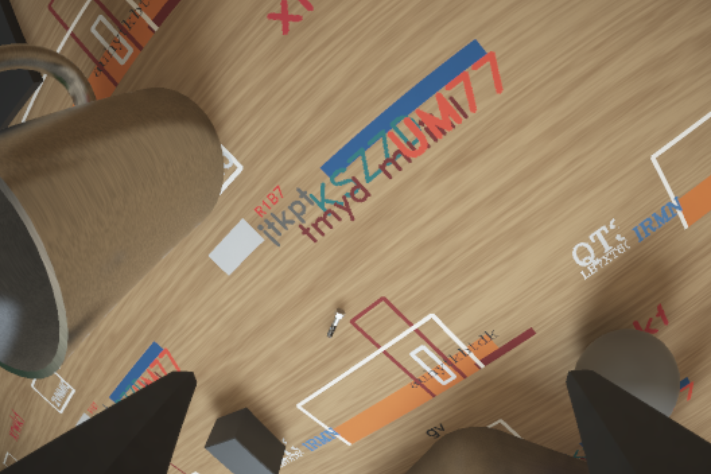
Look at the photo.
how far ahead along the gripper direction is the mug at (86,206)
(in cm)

1.2 cm.

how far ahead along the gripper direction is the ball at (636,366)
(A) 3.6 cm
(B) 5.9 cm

B

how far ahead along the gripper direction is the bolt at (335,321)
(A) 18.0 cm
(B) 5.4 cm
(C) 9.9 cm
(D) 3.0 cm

C

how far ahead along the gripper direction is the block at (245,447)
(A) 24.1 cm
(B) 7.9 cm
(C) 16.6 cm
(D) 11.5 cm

B

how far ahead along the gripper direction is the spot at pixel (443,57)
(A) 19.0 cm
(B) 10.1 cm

B

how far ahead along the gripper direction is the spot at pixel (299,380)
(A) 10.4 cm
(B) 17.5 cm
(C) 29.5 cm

A

